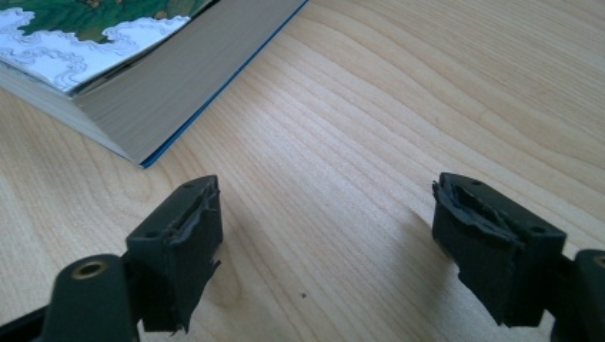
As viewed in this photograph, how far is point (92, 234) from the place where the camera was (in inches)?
4.09

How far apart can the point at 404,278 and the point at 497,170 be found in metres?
0.06

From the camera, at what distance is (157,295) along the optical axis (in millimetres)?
61

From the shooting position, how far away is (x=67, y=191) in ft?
0.37

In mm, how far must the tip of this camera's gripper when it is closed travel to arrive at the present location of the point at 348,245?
22

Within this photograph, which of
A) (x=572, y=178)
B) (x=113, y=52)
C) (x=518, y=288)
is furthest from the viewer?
(x=572, y=178)

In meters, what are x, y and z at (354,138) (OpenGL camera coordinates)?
(0.021, 0.013, -0.124)

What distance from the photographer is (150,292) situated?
61 mm

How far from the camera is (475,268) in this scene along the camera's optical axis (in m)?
0.07

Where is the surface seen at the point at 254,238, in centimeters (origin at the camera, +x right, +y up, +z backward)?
(-1.6, -2.3, -10.4)

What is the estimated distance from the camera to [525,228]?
0.06 metres

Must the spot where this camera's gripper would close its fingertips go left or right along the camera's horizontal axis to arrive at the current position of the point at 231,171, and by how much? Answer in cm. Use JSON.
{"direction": "left", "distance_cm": 3.5}

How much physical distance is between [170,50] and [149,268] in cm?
7.5

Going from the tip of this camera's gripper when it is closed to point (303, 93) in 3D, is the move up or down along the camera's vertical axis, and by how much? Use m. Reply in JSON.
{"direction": "up", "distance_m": 0.041}

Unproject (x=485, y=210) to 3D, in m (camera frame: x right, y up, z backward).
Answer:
(0.042, -0.009, -0.071)

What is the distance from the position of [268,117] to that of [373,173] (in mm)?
48

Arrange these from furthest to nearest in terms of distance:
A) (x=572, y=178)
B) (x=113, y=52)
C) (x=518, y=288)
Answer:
(x=572, y=178) > (x=113, y=52) > (x=518, y=288)

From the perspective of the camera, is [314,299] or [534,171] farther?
[534,171]

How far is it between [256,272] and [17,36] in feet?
0.35

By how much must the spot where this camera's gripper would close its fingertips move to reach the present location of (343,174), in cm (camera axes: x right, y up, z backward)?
(0.6, 0.5, -0.3)

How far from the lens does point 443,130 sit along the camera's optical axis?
12.6 cm

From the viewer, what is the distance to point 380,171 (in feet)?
0.38

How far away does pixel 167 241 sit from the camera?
6.0cm

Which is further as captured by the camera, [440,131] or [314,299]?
[440,131]

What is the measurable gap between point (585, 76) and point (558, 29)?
0.111 feet

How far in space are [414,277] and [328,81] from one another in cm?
8.8

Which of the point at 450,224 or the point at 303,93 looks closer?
the point at 450,224
